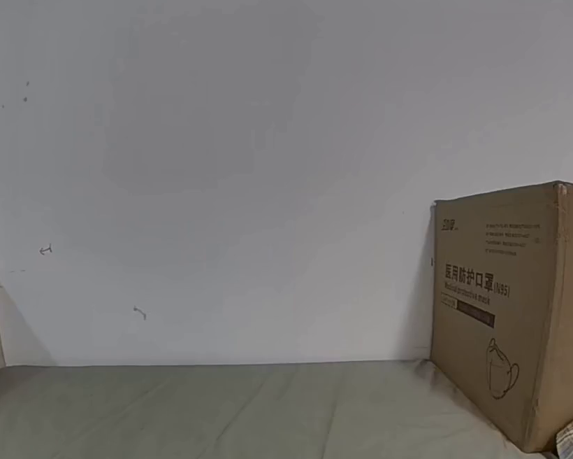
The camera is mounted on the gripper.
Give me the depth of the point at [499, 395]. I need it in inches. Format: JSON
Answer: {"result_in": 27.5}
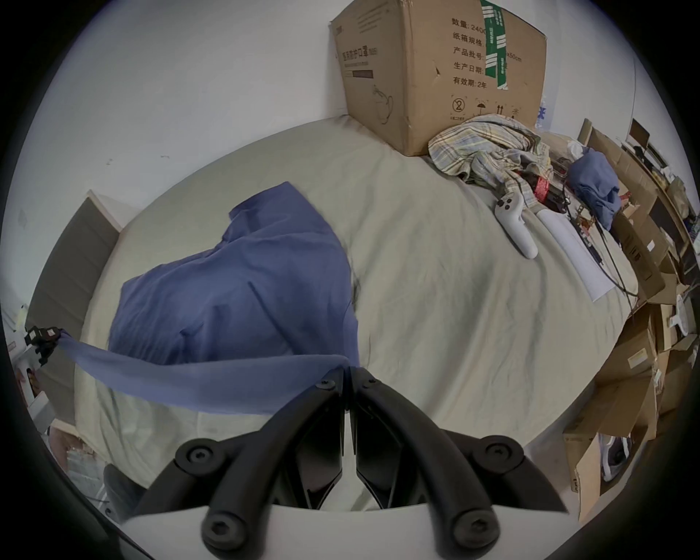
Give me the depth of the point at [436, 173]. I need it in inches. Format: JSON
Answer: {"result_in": 15.6}
